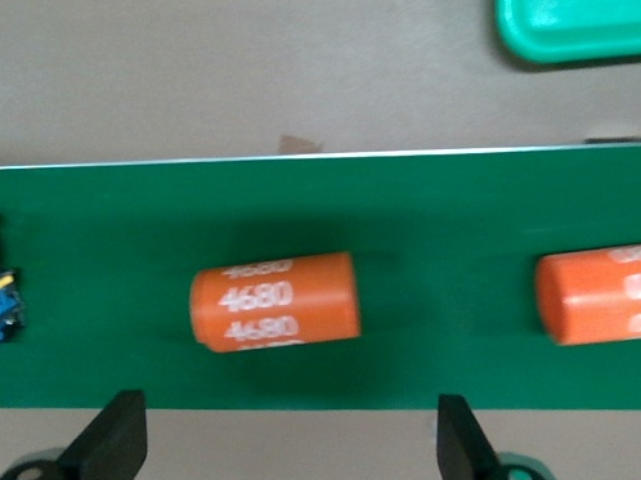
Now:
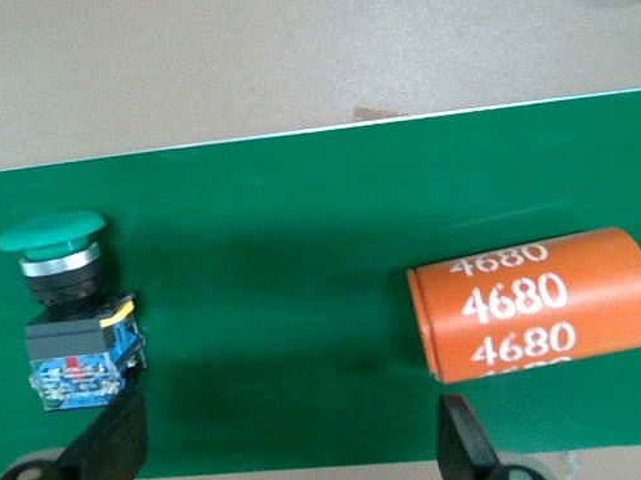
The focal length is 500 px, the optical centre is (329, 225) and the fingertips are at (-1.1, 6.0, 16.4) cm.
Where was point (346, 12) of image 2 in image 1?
[279, 58]
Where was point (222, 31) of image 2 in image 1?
[179, 65]
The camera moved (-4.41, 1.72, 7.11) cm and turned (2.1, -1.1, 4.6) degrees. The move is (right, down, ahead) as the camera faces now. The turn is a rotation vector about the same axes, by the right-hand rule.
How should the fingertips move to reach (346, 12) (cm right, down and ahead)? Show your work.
In image 1: (279, 58)
Lens distortion: small
Without the rotation = (279, 58) rotated by (-2.1, 1.1, -4.6) degrees = (277, 83)
Parallax in y = 83 − 12 = 71 px
Pixels from centre = 83 − 225 = -142 px
Depth = (focal length × move down − pixels from centre × move ahead) ÷ parallax = (500 × 1.72 − (-142) × 7.11) ÷ 71 = (860 − (-1009.62)) ÷ 71 = 1869.62 ÷ 71 = 26.3 cm
Right of the camera = (x − centre x) × depth ÷ focal length = (346 − 329) × 26.3 ÷ 500 = 0.9 cm
Down from the camera = (y − centre y) × depth ÷ focal length = (12 − 225) × 26.3 ÷ 500 = -11.2 cm
Offset = (right, down, depth) − fingertips = (0.9, -11.2, 26.3) − (-1.1, 6.0, 16.4) = (2.0, -17.2, 9.9) cm
Between the fingers? no
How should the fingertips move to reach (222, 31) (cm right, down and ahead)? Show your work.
In image 1: (179, 65)
Lens distortion: small
Without the rotation = (179, 65) rotated by (-2.1, 1.1, -4.6) degrees = (180, 98)
Parallax in y = 98 − 31 = 67 px
Pixels from centre = 98 − 225 = -127 px
Depth = (focal length × move down − pixels from centre × move ahead) ÷ parallax = (500 × 1.72 − (-127) × 7.11) ÷ 67 = (860 − (-902.97)) ÷ 67 = 1762.97 ÷ 67 = 26.3 cm
Right of the camera = (x − centre x) × depth ÷ focal length = (222 − 329) × 26.3 ÷ 500 = -5.6 cm
Down from the camera = (y − centre y) × depth ÷ focal length = (31 − 225) × 26.3 ÷ 500 = -10.2 cm
Offset = (right, down, depth) − fingertips = (-5.6, -10.2, 26.3) − (-1.1, 6.0, 16.4) = (-4.5, -16.2, 9.9) cm
Between the fingers? no
